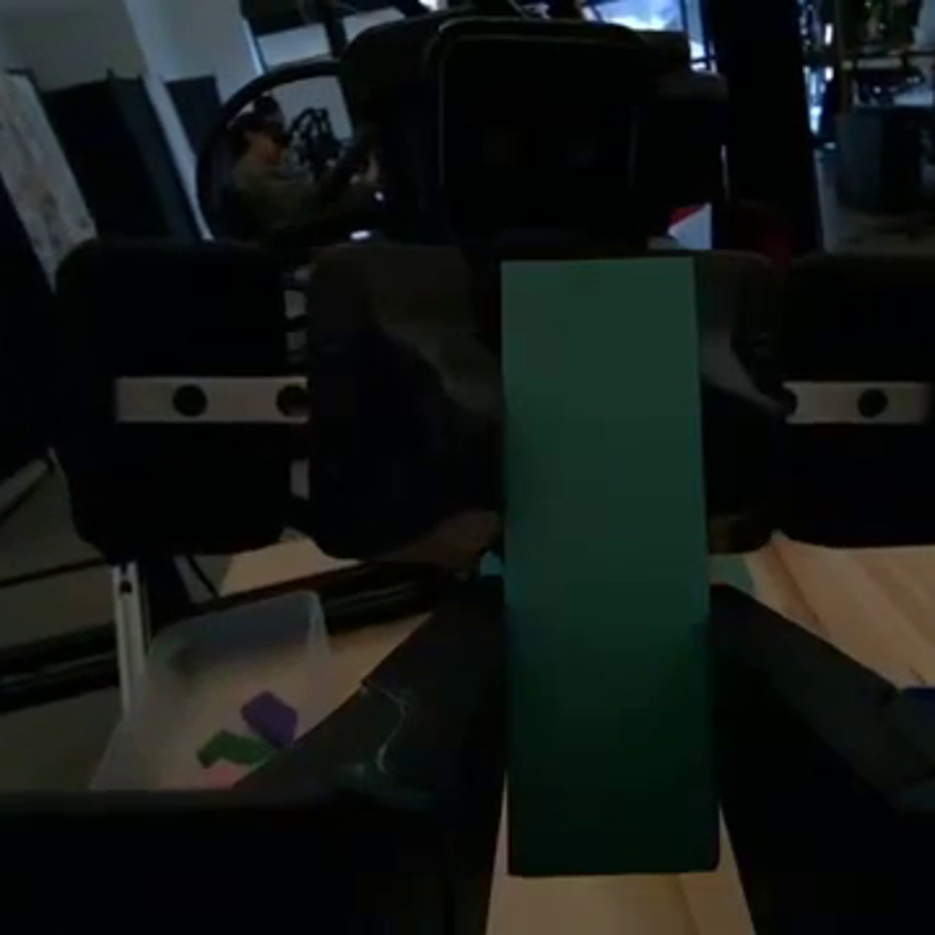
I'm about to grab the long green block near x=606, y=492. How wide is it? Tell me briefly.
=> Measured across, the long green block near x=606, y=492 comes to 0.023 m.
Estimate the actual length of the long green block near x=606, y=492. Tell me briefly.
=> At full length, the long green block near x=606, y=492 measures close to 0.070 m.
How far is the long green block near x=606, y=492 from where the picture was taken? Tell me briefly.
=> Measured from the camera, the long green block near x=606, y=492 is 0.097 m away.
